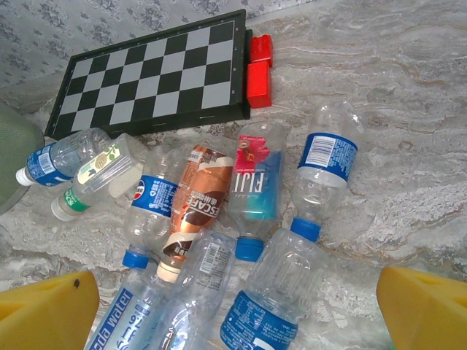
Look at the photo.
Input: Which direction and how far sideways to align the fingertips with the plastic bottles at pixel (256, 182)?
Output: 0.024 m right
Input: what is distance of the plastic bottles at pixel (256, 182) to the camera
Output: About 0.312 m
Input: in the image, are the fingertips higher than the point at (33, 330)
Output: Yes
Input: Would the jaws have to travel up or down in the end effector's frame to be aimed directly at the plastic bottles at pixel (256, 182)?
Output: Down
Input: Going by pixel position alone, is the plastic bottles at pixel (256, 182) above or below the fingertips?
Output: Above
